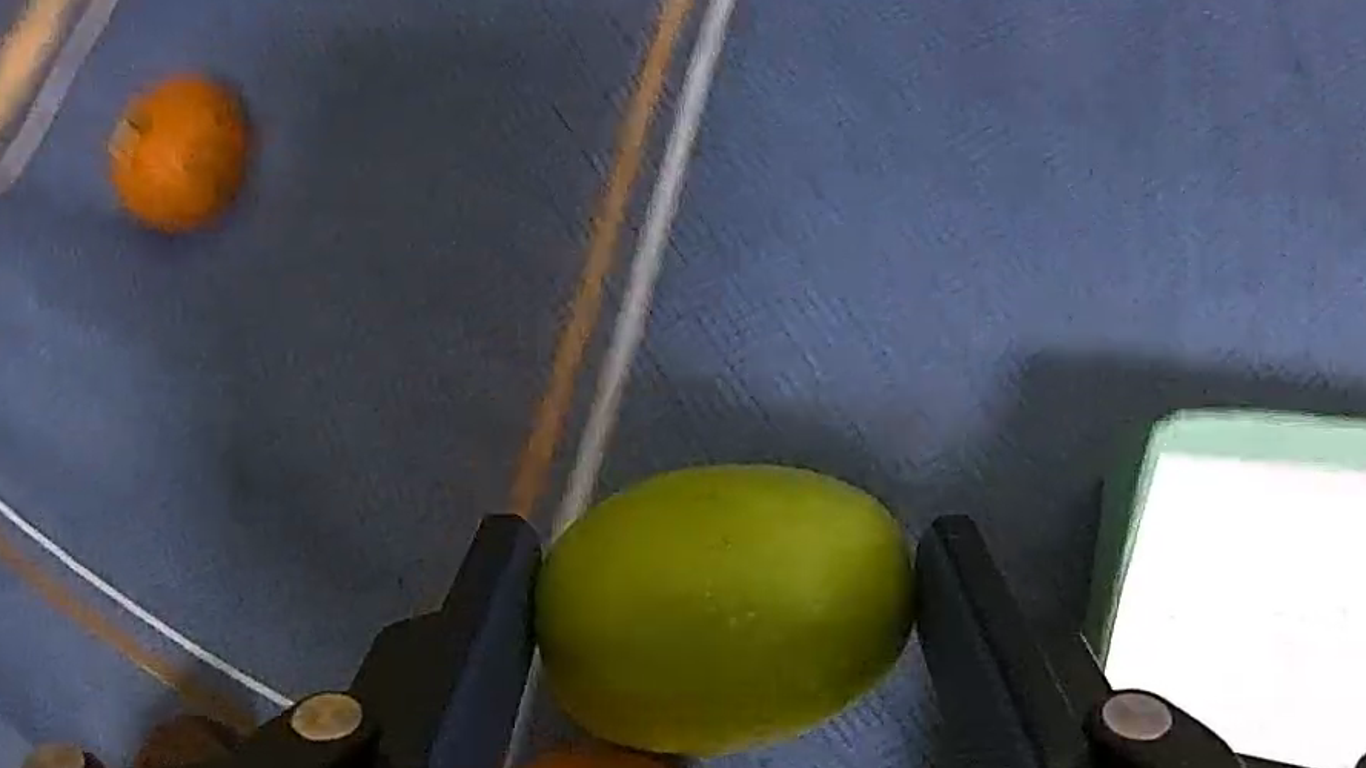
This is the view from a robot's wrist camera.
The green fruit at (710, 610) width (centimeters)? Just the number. 4.5
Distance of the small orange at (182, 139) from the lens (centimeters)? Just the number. 18.2
